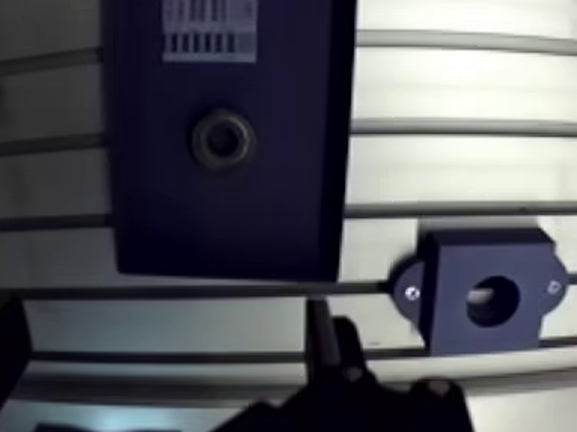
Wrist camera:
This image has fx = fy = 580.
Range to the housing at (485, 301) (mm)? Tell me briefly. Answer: Roughly 349mm.
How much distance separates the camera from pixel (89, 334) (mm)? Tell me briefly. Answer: Approximately 368mm.
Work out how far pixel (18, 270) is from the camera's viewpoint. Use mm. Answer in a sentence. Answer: It's roughly 352mm from the lens.
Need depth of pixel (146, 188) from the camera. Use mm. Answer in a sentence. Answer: I'd estimate 326mm.
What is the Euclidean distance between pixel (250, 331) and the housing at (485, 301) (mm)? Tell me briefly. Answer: Straight line: 152mm.
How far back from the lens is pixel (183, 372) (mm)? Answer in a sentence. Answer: Pixel (183, 372) sits about 378mm away.
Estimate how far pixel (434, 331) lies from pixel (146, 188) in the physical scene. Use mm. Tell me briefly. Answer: Estimated: 191mm.
